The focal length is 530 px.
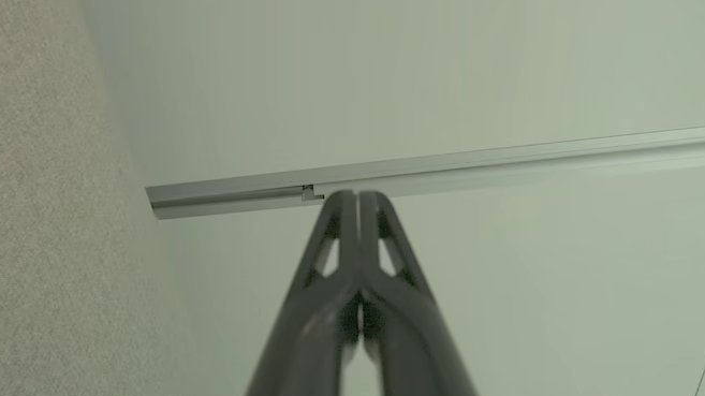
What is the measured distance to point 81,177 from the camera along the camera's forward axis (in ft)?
1.05

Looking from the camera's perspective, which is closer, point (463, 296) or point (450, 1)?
point (450, 1)

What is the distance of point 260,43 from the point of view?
60.0 centimetres

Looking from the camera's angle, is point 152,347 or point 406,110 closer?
point 152,347

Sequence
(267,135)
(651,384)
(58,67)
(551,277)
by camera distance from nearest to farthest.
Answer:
(58,67) < (267,135) < (551,277) < (651,384)

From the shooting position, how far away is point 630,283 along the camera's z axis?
32.46 inches

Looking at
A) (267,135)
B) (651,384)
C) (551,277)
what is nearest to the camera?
(267,135)

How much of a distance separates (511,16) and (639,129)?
0.23 metres

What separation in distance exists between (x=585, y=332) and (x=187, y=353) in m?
0.66

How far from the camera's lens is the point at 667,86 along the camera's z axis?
2.062 feet

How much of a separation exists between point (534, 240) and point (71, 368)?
0.63m

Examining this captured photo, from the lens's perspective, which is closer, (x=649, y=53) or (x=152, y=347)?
(x=152, y=347)

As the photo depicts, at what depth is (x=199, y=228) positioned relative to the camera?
0.74 m

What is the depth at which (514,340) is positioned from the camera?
88.8 centimetres

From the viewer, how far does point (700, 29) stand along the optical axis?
1.921 feet

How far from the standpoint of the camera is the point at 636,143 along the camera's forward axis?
2.213 feet

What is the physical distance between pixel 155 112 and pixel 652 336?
0.85m

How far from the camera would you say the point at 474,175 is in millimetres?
709

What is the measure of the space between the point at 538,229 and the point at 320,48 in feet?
1.33

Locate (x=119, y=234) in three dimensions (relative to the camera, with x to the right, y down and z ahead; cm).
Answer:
(-15.7, 2.4, 36.6)

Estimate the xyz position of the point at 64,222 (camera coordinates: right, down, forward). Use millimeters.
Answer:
(-157, 13, 295)

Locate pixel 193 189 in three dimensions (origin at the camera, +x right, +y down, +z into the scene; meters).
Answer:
(-0.213, -0.012, 0.718)

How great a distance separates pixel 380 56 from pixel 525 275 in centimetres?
41.2
